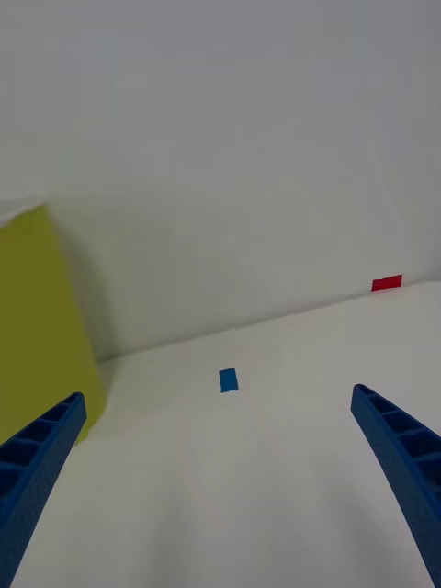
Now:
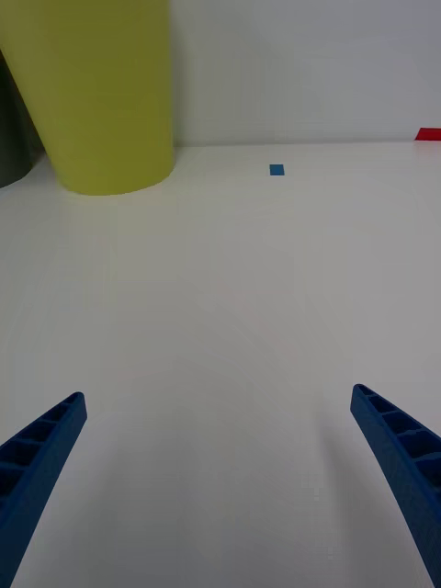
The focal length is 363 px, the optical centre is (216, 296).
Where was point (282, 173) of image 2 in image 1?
[235, 385]
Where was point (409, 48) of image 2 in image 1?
[334, 217]
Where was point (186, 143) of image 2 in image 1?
[120, 352]
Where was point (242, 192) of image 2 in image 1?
[190, 437]
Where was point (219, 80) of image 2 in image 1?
[142, 286]
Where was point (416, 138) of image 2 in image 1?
[371, 290]
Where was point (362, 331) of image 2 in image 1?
out of view
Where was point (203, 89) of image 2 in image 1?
[127, 298]
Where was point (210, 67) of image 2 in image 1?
[129, 277]
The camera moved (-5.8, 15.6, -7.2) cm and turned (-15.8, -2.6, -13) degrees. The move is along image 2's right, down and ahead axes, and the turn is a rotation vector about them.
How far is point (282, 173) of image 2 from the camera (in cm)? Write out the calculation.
In image 1: (235, 385)
Lens distortion: small
Without the rotation = (235, 385) rotated by (15.8, 2.6, 13) degrees = (242, 288)
Shift in y = 288 - 173 = 115 px
Pixels from centre = 288 - 296 = -8 px
Depth = (focal length * move down - pixels from centre * move ahead) / shift = (363 * 15.6 - (-8) * (-7.2)) / 115 = (5662.8 - 57.6) / 115 = 5605.2 / 115 = 48.7 cm
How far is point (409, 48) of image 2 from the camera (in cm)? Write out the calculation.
In image 1: (334, 217)
Lens distortion: too large to triangulate
Depth by eye: about 48.4 cm
